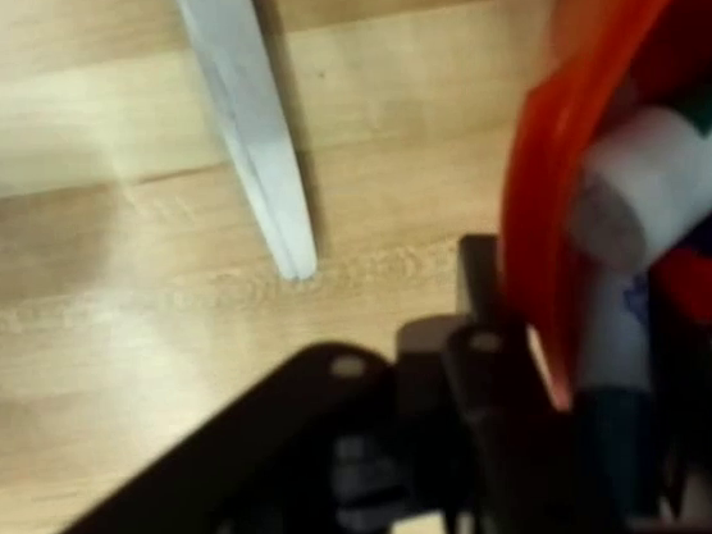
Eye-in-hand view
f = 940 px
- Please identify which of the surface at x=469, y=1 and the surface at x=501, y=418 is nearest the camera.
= surface at x=501, y=418
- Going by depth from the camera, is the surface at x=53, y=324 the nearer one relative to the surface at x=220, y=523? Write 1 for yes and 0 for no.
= 0
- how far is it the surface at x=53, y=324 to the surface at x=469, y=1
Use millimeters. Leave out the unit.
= 126
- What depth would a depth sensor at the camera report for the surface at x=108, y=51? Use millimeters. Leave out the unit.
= 203
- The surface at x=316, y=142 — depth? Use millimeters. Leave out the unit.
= 212
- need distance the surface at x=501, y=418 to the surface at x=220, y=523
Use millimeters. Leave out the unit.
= 31
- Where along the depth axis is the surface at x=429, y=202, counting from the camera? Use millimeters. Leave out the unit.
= 219
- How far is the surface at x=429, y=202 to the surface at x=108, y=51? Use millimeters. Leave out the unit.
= 79
